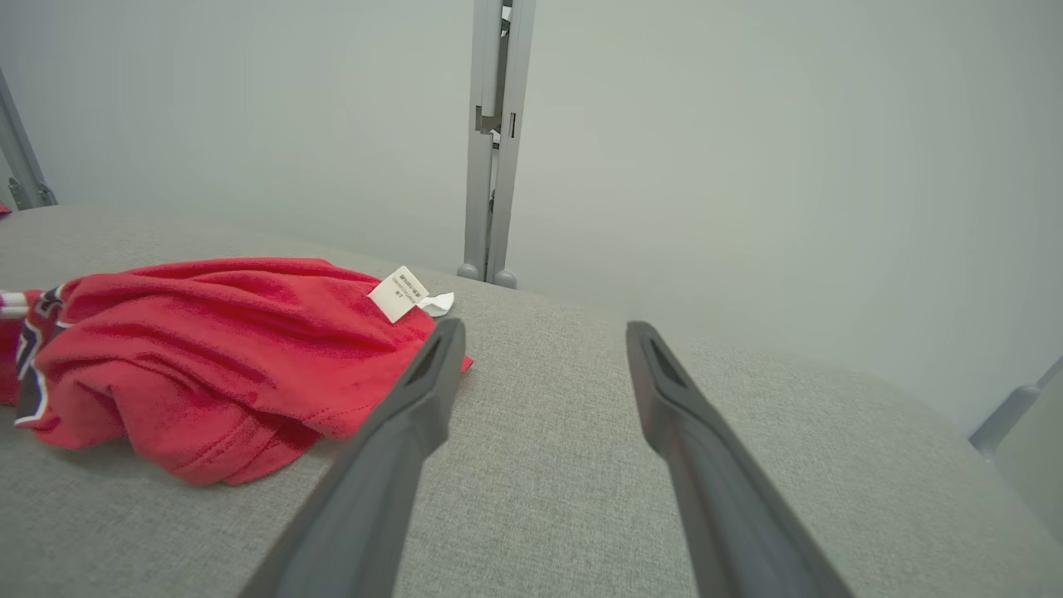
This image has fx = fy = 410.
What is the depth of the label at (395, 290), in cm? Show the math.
Real size ≈ 2.6 cm
Edges: (384, 277), (411, 308)
Size in pixels = √((411 - 384)² + (308 - 277)²) = 41 px
Depth = focal length × real size / size in pixels = 410 × 2.6 / 41 = 26.0 cm
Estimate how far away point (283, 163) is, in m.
0.718
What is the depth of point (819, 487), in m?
0.254
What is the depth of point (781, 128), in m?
0.549
